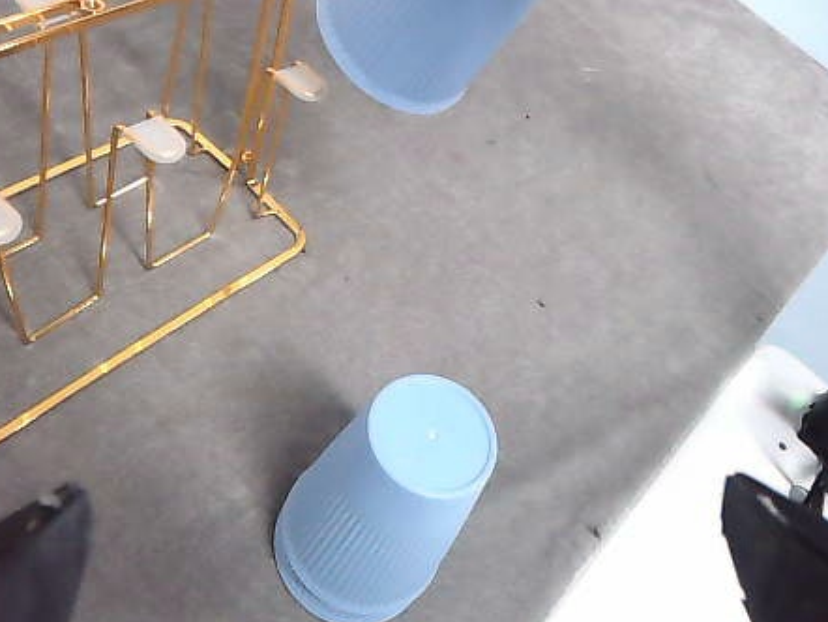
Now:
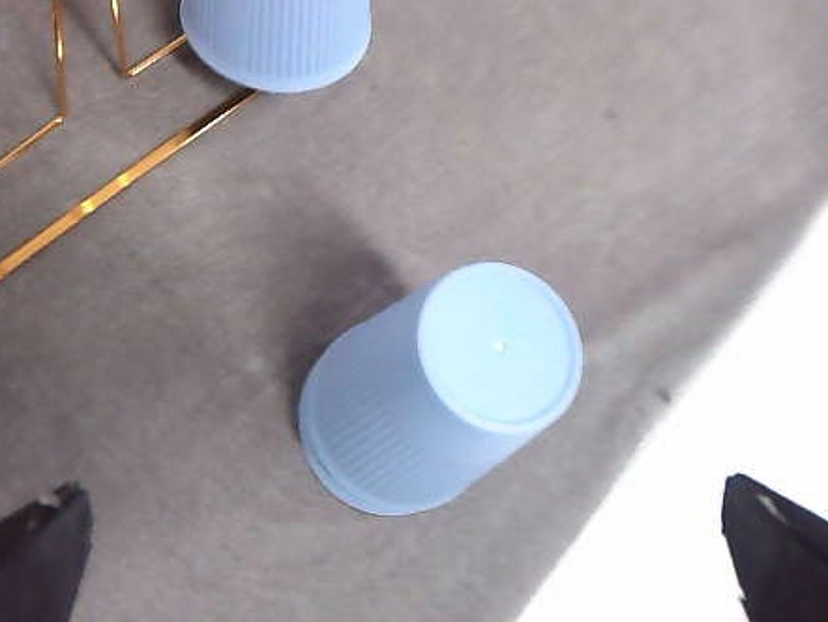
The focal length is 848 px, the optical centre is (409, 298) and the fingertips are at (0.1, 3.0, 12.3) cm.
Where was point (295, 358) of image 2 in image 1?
[273, 489]
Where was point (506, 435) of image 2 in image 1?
[445, 501]
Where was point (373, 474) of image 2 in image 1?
[336, 570]
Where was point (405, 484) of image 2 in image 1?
[363, 576]
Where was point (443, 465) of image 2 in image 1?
[395, 543]
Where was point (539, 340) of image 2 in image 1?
[463, 430]
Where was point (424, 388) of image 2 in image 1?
[375, 470]
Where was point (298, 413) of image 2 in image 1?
[274, 534]
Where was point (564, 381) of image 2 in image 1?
[485, 459]
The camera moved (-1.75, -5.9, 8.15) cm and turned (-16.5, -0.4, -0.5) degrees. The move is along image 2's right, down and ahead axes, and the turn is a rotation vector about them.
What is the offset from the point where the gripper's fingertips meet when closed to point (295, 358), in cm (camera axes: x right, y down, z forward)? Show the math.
Match in image 1: (273, 489)
Lens distortion: small
Corrected for the turn = (273, 489) rotated by (16.5, 0.4, 0.5) degrees = (281, 240)
Disparity in y = 240 − 358 = -118 px
Pixels from centre = 240 − 298 = -58 px
Depth = (focal length × move down − pixels from centre × move ahead) ÷ disparity = (848 × (-5.9) − (-58) × 8.15) ÷ (-118) = (-5003.2 − (-472.7)) ÷ (-118) = -4530.5 ÷ (-118) = 38.4 cm
Right of the camera = (x − centre x) × depth ÷ focal length = (295 − 409) × 38.4 ÷ 848 = -5.2 cm
Down from the camera = (y − centre y) × depth ÷ focal length = (358 − 298) × 38.4 ÷ 848 = 2.7 cm
From the fingertips = (right, down, depth) − fingertips = (-5.2, 2.7, 38.4) − (0.1, 3.0, 12.3) = (-5.3, -0.3, 26.1) cm
Would closing now pinch that exact spot? no
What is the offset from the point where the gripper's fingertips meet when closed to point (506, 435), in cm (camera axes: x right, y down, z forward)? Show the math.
Match in image 1: (445, 501)
Lens distortion: small
Corrected for the turn = (445, 501) rotated by (16.5, 0.4, 0.5) degrees = (449, 253)
Disparity in y = 253 − 435 = -182 px
Pixels from centre = 253 − 298 = -45 px
Depth = (focal length × move down − pixels from centre × move ahead) ÷ disparity = (848 × (-5.9) − (-45) × 8.15) ÷ (-182) = (-5003.2 − (-366.75)) ÷ (-182) = -4636.45 ÷ (-182) = 25.5 cm
Right of the camera = (x − centre x) × depth ÷ focal length = (506 − 409) × 25.5 ÷ 848 = 2.9 cm
Down from the camera = (y − centre y) × depth ÷ focal length = (435 − 298) × 25.5 ÷ 848 = 4.1 cm
From the fingertips = (right, down, depth) − fingertips = (2.9, 4.1, 25.5) − (0.1, 3.0, 12.3) = (2.8, 1.1, 13.2) cm
Would closing now pinch that exact spot? no
